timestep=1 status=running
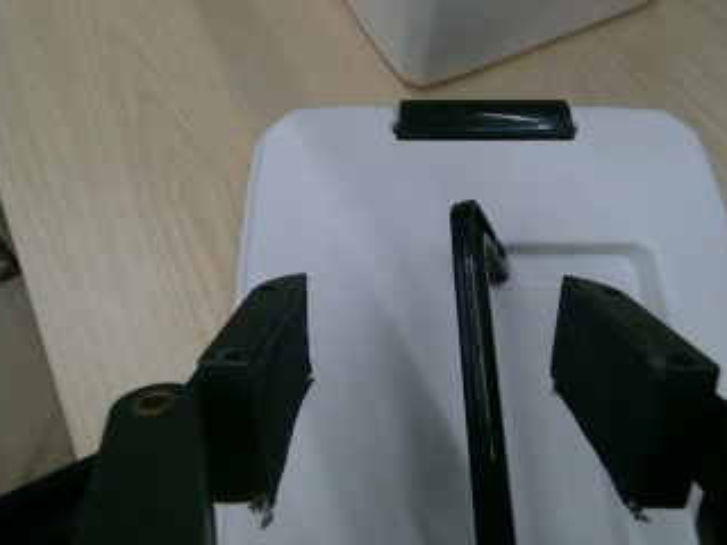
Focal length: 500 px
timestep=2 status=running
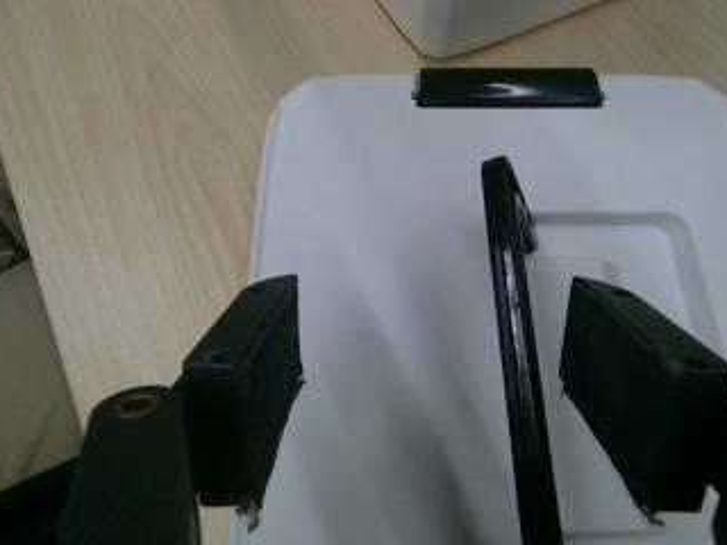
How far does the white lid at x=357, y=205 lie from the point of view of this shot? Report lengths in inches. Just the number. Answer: 6.6
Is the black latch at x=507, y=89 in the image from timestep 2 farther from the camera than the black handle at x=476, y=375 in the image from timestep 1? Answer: Yep.
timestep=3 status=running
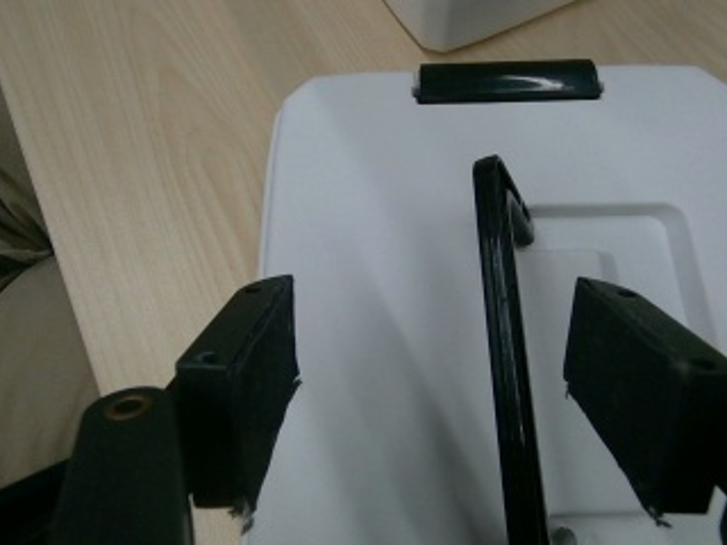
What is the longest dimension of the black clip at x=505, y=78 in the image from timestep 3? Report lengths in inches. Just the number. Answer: 2.7
